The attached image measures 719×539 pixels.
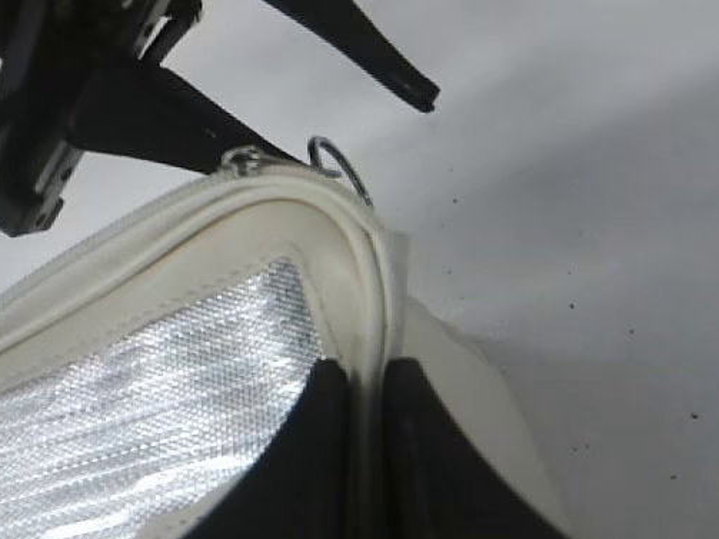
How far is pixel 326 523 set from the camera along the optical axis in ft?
0.24

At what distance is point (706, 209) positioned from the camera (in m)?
0.25

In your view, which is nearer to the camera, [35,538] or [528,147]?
[35,538]

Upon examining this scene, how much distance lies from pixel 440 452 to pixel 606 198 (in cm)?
20.3

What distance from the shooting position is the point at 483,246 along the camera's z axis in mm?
281

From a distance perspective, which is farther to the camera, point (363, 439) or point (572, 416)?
point (572, 416)

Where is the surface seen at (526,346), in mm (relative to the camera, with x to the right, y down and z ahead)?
(63, 29, 262)

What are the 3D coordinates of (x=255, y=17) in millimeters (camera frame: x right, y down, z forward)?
(-55, -133, 374)

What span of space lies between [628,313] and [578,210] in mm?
44

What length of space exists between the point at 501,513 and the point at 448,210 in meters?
0.23

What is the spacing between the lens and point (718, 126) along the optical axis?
255 millimetres

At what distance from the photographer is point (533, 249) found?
0.27 m

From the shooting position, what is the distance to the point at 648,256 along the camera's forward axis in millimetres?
252

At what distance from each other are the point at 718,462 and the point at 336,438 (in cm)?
18.6

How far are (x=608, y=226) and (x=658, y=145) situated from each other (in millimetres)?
36

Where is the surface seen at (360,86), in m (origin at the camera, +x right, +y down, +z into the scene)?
(0.001, -0.086, 0.331)

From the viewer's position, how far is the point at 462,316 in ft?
0.91

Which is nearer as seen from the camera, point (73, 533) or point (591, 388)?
point (73, 533)

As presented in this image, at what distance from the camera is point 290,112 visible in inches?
13.51

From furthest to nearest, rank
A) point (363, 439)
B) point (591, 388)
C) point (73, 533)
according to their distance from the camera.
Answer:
point (591, 388), point (73, 533), point (363, 439)

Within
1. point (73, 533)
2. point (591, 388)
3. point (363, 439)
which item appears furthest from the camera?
point (591, 388)

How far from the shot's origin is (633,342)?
24.7 centimetres

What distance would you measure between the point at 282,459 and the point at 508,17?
0.27 m
